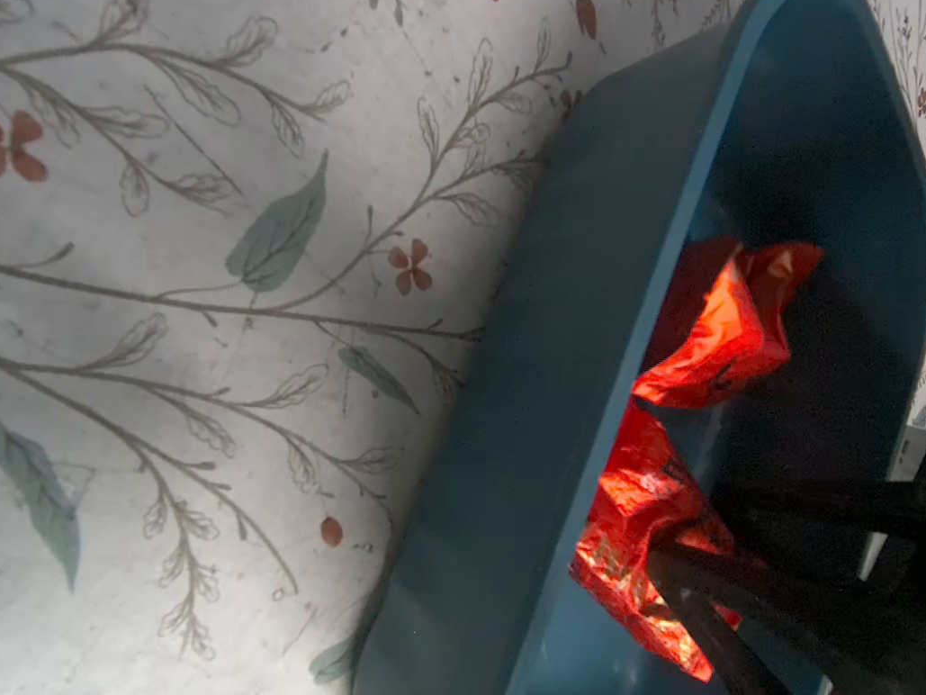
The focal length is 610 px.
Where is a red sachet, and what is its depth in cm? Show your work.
Pixel: (736, 337)
Opposite edges: (699, 408), (755, 252)
Size in pixels = √((755 − 699)² + (408 − 252)²) = 166 px
Real size ≈ 5.5 cm
Distance = focal length × real size / size in pixels = 610 × 5.5 / 166 = 20.2 cm
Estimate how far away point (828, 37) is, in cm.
16.3
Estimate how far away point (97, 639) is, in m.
0.13
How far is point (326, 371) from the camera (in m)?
0.15
